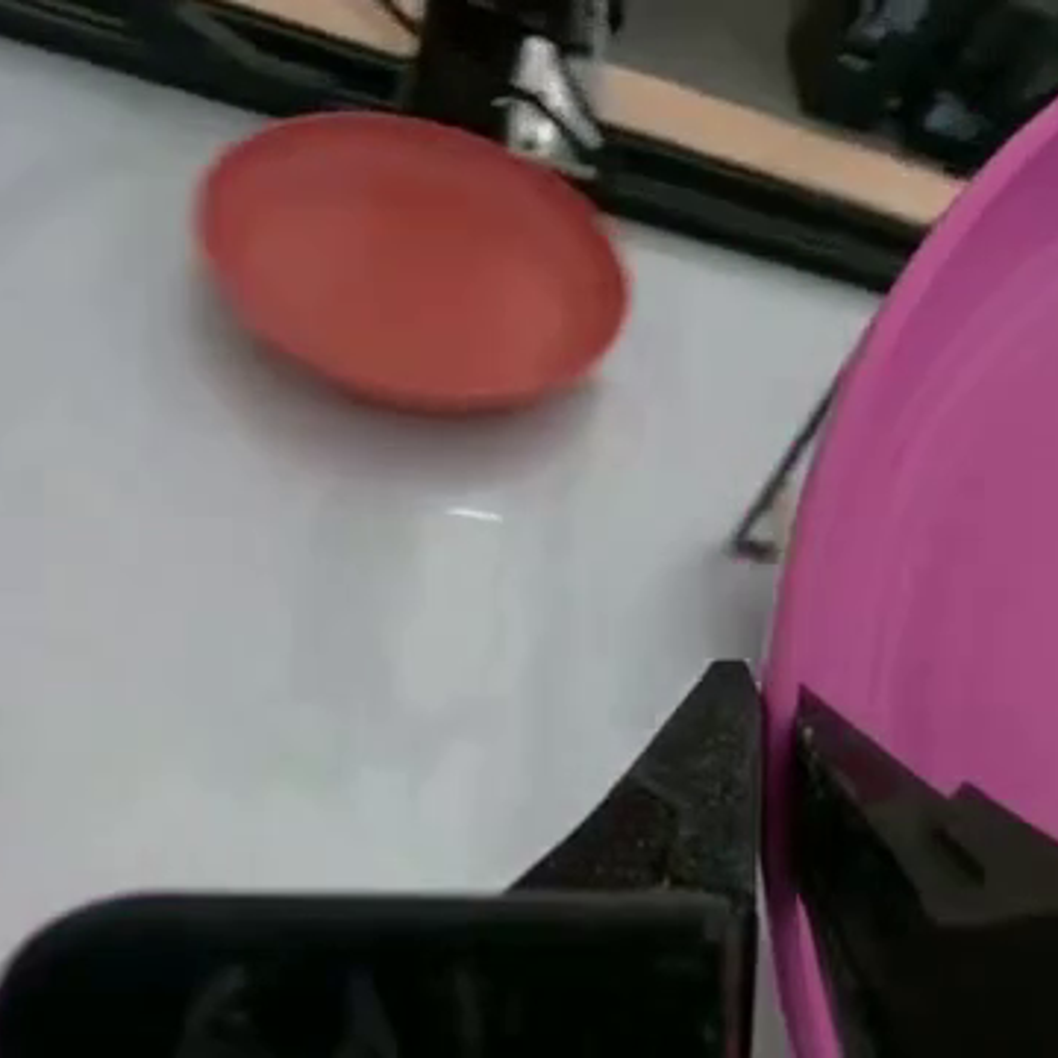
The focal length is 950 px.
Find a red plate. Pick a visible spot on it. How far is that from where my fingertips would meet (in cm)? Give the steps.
Where the fingertips would meet: at (750, 697), depth ≈ 10.9 cm
Red plate: at (415, 265), depth ≈ 45.9 cm
Forward = object depth - fingertip depth = 45.9 - 10.9 = 35.0 cm
Right of the fingertips ≈ -12.8 cm
Down from the fingertips ≈ -14.8 cm
Straight-line distance = sqrt(forward^2 + right^2 + down^2) = sqrt(35.0^2 + (-12.8)^2 + (-14.8)^2) = 40.1 cm
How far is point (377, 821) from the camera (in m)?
0.306
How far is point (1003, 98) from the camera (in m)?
2.590
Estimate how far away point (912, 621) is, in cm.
12.9
